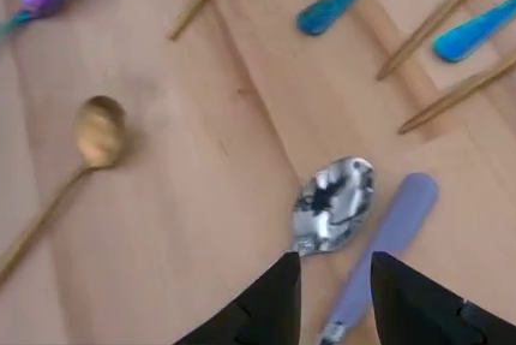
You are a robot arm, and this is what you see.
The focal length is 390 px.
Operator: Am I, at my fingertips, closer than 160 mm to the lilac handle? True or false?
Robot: True.
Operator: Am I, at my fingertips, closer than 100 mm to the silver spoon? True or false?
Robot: True.
